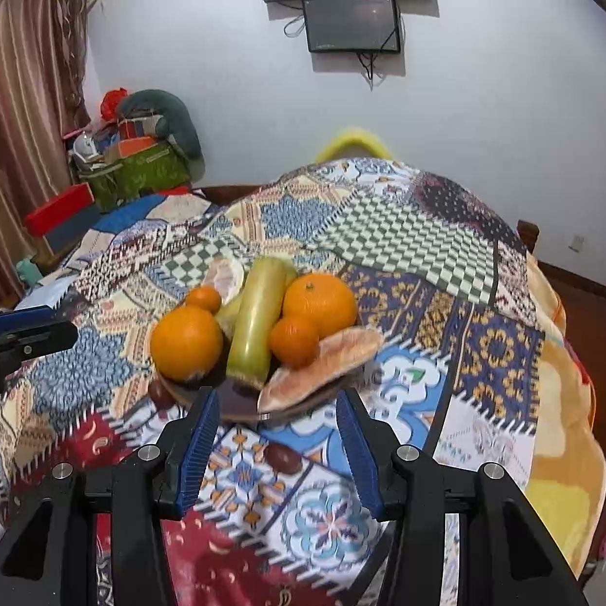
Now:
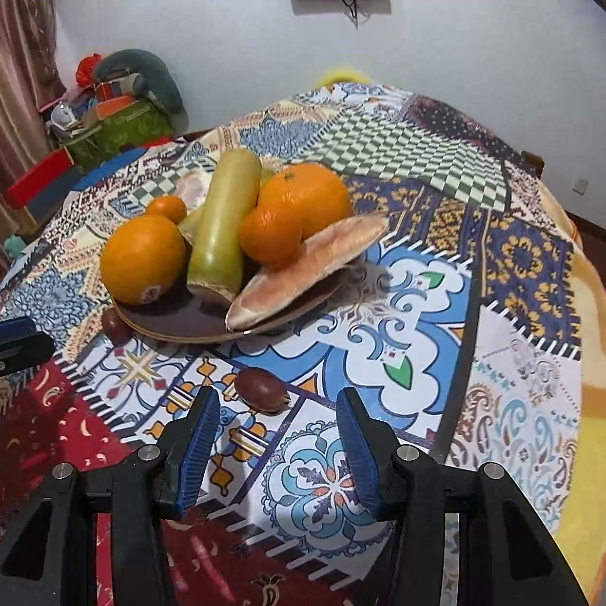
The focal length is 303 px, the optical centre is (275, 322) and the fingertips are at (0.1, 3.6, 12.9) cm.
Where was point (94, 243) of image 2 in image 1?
[131, 308]
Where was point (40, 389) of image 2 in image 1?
[89, 438]
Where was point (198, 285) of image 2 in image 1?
[236, 377]
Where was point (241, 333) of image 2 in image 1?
[268, 415]
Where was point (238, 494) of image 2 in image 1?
[263, 529]
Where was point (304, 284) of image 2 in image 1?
[318, 383]
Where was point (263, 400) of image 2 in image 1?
[284, 466]
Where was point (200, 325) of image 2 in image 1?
[234, 404]
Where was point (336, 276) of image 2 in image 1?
[341, 374]
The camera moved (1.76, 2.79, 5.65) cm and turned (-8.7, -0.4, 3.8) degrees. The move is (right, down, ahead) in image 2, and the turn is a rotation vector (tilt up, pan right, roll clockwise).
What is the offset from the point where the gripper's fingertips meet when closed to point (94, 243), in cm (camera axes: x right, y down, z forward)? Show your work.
Same point in image 1: (131, 308)
Lens distortion: too large to triangulate
Depth by eye ≈ 26.4 cm
Right of the camera ≈ -18.6 cm
Down from the camera ≈ -8.2 cm
From the fingertips = (right, down, depth) - fingertips = (-18.6, -8.2, 26.4) - (0.1, 3.6, 12.9) = (-18.7, -11.8, 13.5) cm
Between the fingers? no
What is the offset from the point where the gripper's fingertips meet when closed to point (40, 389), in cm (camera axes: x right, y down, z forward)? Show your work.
Same point in image 1: (89, 438)
Lens distortion: too large to triangulate
Depth by eye ≈ 16.7 cm
Right of the camera ≈ -17.1 cm
Down from the camera ≈ 4.8 cm
From the fingertips = (right, down, depth) - fingertips = (-17.1, 4.8, 16.7) - (0.1, 3.6, 12.9) = (-17.2, 1.2, 3.8) cm
Between the fingers? no
